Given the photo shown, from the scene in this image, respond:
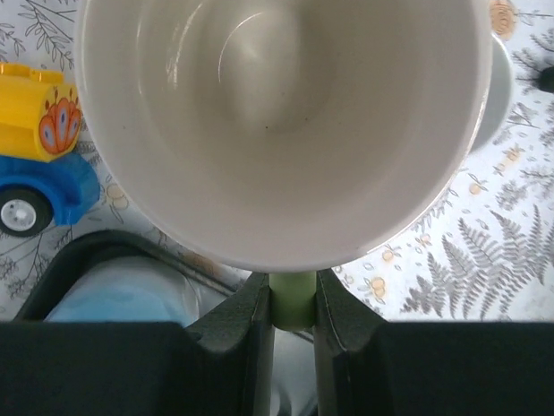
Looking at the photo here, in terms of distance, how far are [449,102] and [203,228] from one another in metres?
0.06

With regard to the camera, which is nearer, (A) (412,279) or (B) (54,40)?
(B) (54,40)

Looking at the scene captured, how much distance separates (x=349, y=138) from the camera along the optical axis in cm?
10.7

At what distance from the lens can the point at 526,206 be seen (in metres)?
0.31

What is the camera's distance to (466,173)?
11.51 inches

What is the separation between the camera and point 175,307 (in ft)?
0.73

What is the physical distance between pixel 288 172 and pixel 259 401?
5.9 cm

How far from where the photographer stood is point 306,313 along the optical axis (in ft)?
0.38

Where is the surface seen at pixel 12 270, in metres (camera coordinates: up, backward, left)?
(-0.040, -0.255, 0.169)

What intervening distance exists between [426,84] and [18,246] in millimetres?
263

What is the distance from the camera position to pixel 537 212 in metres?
0.31

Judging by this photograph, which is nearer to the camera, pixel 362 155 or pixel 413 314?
pixel 362 155

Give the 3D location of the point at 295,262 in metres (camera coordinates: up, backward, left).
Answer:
(-0.012, -0.088, -0.004)

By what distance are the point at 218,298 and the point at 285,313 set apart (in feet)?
0.57

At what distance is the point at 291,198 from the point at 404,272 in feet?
0.76

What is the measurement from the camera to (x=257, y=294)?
10.2 cm

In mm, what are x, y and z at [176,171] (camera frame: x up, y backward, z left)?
(8, -92, 23)

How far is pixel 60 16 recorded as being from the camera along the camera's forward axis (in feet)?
0.75

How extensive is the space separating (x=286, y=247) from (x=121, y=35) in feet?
0.19

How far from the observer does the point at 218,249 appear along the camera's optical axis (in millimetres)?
85

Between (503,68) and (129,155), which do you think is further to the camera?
(503,68)

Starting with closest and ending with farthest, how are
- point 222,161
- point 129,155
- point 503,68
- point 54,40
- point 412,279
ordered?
point 129,155 → point 222,161 → point 503,68 → point 54,40 → point 412,279

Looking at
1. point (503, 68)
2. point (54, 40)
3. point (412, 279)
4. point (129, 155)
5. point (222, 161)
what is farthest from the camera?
point (412, 279)
